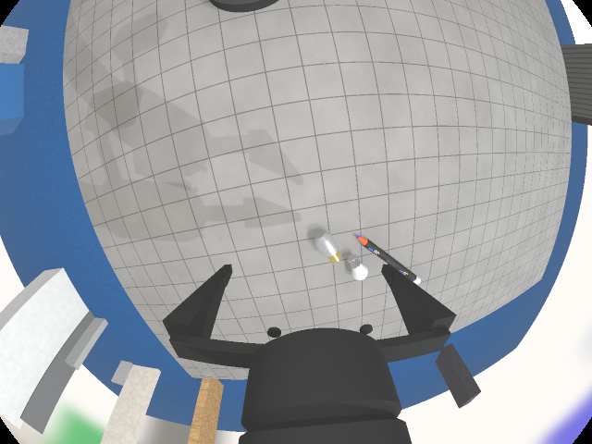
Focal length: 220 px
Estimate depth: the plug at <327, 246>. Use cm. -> 22 centimeters
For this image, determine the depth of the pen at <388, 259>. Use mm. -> 243 millimeters
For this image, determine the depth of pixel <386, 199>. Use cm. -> 22 centimeters
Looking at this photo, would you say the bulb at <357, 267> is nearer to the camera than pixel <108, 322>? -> yep
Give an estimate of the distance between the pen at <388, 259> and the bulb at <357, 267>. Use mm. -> 42 millimeters
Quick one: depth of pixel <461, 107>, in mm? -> 184 millimeters
